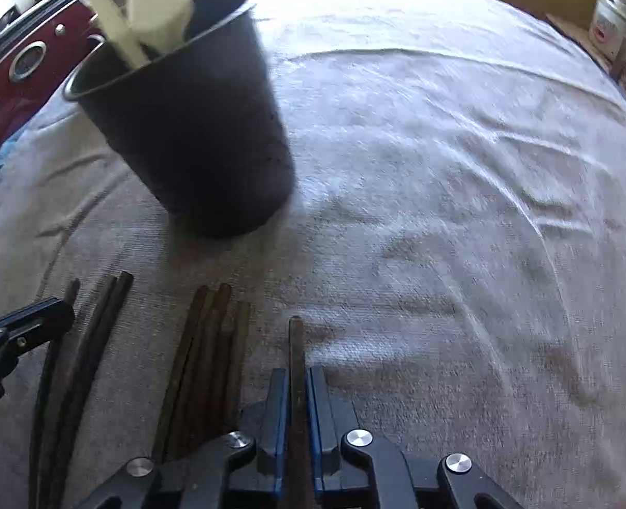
Query: Which of the point at (168, 155) and the point at (442, 131) is the camera farther from?
[A] the point at (442, 131)
[B] the point at (168, 155)
Result: A
Query: The point at (105, 356) closer than 0.06 m to the lens?
[A] No
[B] Yes
Result: A
Query: From the viewpoint of this shot, is the point at (308, 396) under 0.15 m away?
[A] Yes
[B] No
Result: A
Query: What's the camera's distance to the point at (343, 306)?
[A] 0.087 m
[B] 0.138 m
Result: B
Query: what is distance of the point at (379, 331) to the camera
[A] 0.074 m
[B] 0.131 m
[C] 0.411 m
[D] 0.232 m
Result: B
Query: Where along the depth axis is the point at (333, 270), counting from the camera?
[A] 0.146 m
[B] 0.026 m
[C] 0.082 m
[D] 0.046 m
Result: A
Query: If I drew a straight line from the point at (379, 331) to the point at (168, 155), how long would it be?
[A] 0.110 m
[B] 0.223 m
Result: A
